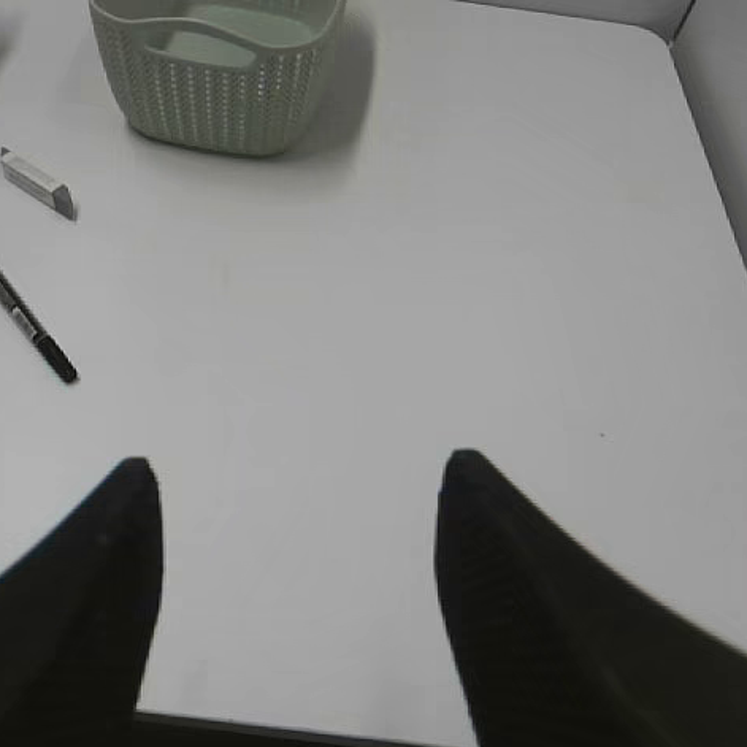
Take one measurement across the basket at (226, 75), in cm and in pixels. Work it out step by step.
Actual size ~ 13.5 cm
Opposite edges: (108, 77), (329, 77)
Size in the image = 329 - 108 = 221 px
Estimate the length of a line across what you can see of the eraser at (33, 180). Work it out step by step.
Actual size ~ 5.4 cm
Opposite edges: (0, 160), (74, 206)
Size in the image = sqrt((74 - 0)**2 + (206 - 160)**2) = 87 px
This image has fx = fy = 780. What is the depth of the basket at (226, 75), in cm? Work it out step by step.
Distance from the camera = focal length * actual size / size in the image = 780 * 13.5 / 221 = 47.6 cm
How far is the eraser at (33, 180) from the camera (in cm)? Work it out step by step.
Distance from the camera = focal length * actual size / size in the image = 780 * 5.4 / 87 = 48.4 cm
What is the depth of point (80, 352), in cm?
40.6
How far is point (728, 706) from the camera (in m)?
0.060
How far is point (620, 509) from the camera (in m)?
0.381
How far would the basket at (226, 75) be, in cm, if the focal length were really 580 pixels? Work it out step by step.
Distance from the camera = focal length * actual size / size in the image = 580 * 13.5 / 221 = 35.4 cm
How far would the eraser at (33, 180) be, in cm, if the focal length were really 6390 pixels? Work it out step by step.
Distance from the camera = focal length * actual size / size in the image = 6390 * 5.4 / 87 = 396.6 cm
